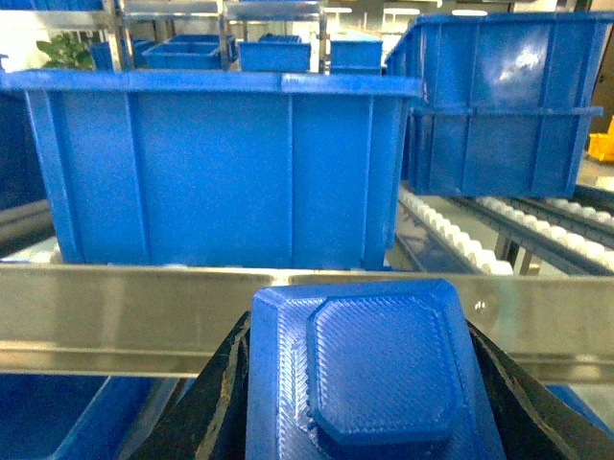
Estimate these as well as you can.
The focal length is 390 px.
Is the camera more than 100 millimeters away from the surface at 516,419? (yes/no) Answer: no
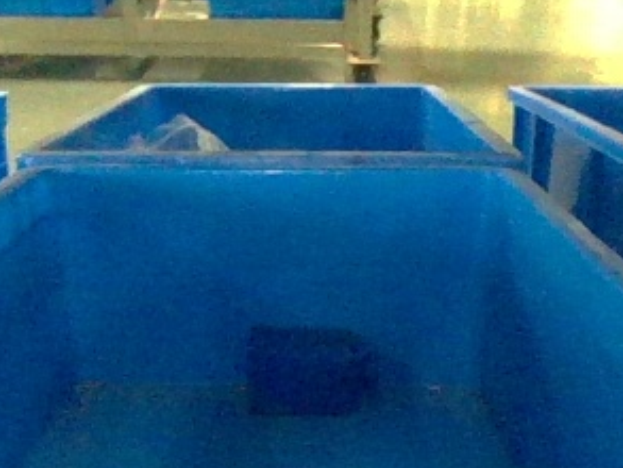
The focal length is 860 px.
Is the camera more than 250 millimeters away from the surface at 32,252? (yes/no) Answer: yes
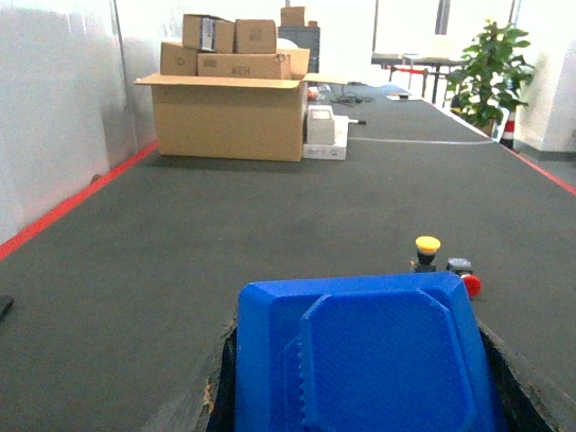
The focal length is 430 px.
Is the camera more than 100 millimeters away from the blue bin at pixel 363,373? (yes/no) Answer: no
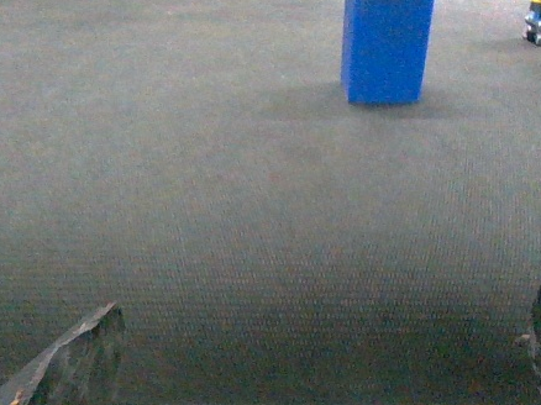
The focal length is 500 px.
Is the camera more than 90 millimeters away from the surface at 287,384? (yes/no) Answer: yes
